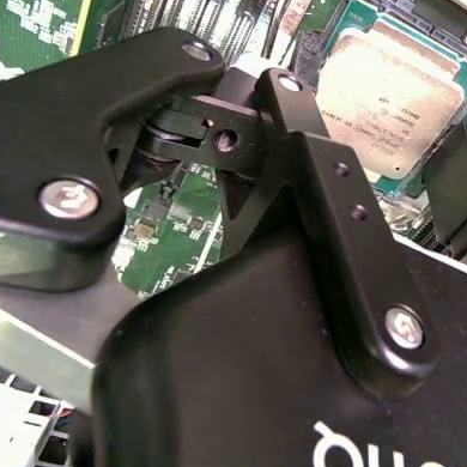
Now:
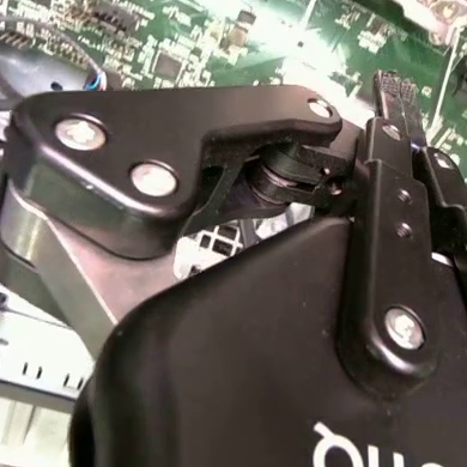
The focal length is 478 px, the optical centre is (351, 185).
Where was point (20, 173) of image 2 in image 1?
out of view
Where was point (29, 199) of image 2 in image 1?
out of view
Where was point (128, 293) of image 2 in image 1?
on the gripper
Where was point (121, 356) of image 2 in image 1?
on the gripper
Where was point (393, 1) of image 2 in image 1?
hidden
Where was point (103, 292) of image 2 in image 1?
on the gripper
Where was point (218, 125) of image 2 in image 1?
moved
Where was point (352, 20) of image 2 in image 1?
hidden
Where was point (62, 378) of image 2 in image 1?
out of view
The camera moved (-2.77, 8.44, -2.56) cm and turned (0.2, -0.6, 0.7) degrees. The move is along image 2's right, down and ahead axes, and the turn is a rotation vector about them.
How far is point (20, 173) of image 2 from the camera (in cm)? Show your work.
Same point in image 1: out of view, so can't triangulate
Depth: about 6.9 cm
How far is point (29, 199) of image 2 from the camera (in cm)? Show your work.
Same point in image 1: out of view, so can't triangulate
Depth: about 7.0 cm
